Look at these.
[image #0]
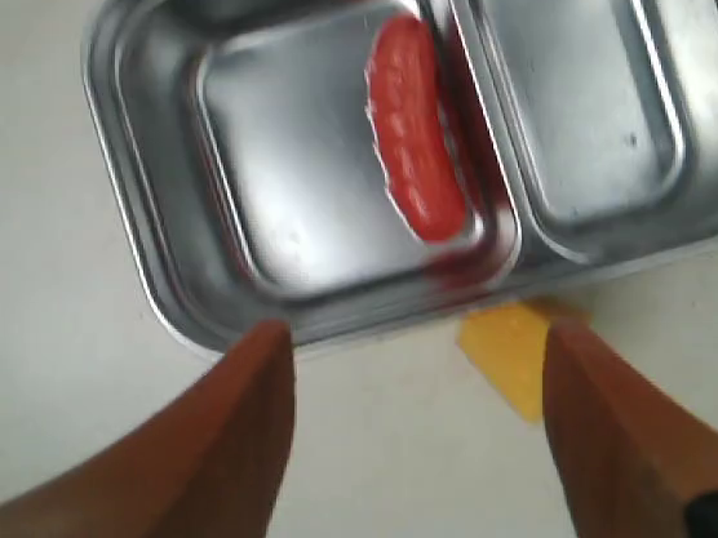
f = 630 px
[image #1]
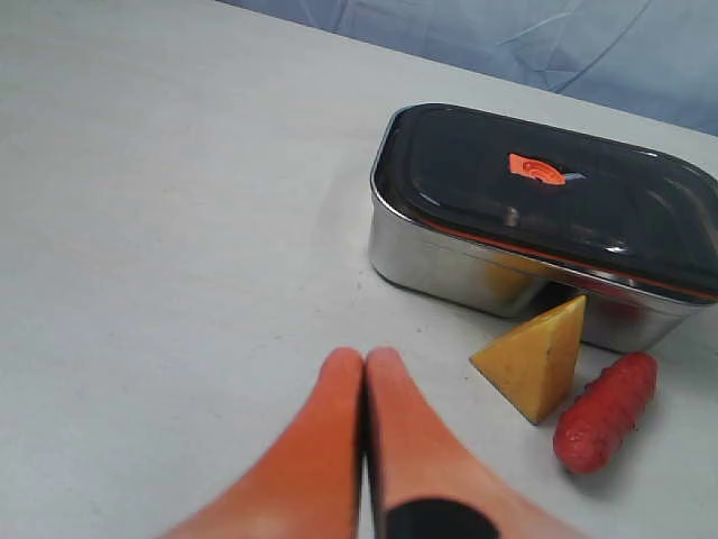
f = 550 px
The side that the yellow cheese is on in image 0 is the right.
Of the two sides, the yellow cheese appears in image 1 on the right.
